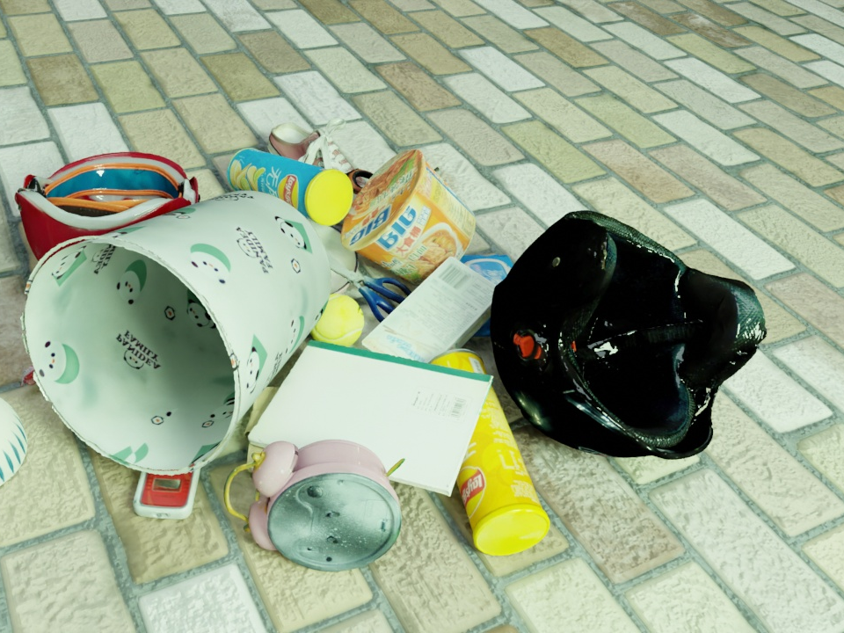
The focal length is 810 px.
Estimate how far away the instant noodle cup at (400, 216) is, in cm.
101.5
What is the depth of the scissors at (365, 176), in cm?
113.6
